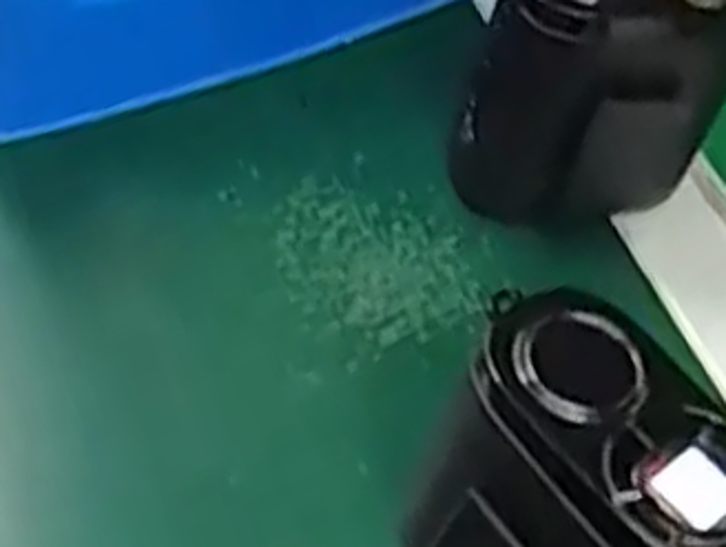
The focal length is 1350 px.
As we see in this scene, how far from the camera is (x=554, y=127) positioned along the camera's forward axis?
0.378 metres

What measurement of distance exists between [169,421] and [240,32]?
126 mm

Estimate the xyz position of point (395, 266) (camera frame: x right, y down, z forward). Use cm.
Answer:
(0.9, -0.2, 38.7)

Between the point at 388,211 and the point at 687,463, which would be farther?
the point at 388,211

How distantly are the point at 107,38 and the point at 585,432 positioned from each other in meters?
0.188

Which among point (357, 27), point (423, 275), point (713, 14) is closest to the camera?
point (713, 14)

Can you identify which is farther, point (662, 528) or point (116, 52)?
point (116, 52)

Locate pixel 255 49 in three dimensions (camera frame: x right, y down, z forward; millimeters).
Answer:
(-33, -70, 417)

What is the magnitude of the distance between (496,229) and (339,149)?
0.176 ft

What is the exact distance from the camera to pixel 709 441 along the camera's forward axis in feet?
0.883

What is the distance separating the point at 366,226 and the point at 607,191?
6.8cm

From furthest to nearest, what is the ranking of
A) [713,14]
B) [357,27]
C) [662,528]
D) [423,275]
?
[357,27] → [423,275] → [713,14] → [662,528]

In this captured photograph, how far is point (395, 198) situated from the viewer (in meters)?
0.404

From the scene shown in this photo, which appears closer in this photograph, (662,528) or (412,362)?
(662,528)

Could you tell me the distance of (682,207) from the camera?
0.413 m

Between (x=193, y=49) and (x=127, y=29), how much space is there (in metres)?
0.026

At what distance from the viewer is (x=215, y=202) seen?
0.390 meters

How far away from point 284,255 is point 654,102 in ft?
0.349

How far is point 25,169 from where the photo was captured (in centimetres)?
39.0

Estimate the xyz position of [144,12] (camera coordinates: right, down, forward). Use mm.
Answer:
(-62, -75, 381)

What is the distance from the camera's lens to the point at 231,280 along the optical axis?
37.5 centimetres

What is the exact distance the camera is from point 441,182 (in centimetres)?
40.5

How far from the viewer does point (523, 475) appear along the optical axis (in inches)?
11.26
